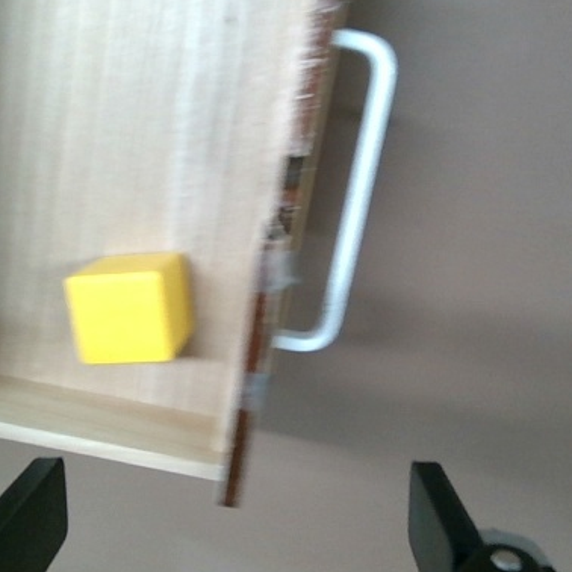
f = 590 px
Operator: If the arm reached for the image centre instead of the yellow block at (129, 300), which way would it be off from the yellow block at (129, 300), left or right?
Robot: right
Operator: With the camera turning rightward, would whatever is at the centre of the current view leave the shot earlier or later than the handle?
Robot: earlier
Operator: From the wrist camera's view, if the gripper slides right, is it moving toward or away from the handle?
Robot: toward
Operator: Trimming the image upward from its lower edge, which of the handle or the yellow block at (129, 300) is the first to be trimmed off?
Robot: the yellow block
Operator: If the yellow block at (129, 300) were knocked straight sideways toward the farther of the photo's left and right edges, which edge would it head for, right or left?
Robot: right
